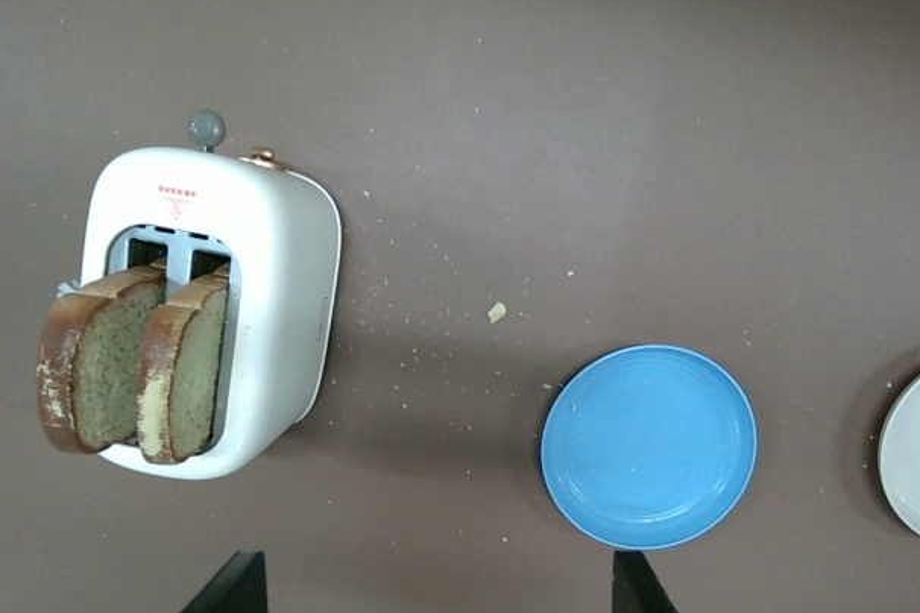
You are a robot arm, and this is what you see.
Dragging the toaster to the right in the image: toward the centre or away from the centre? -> Toward the centre
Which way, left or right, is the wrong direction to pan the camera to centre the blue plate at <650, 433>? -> Left
